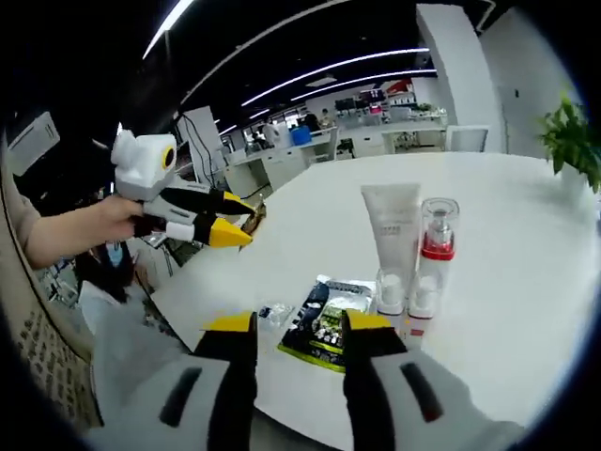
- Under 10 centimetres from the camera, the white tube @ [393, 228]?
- no
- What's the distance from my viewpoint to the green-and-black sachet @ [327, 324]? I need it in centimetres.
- 26 centimetres, roughly.
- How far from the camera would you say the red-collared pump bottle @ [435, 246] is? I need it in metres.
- The red-collared pump bottle @ [435, 246] sits about 0.16 metres away.
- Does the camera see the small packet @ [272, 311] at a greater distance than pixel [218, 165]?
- no
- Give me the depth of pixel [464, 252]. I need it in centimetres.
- Around 27 centimetres.
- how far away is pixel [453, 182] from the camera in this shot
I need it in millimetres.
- Around 498 millimetres.
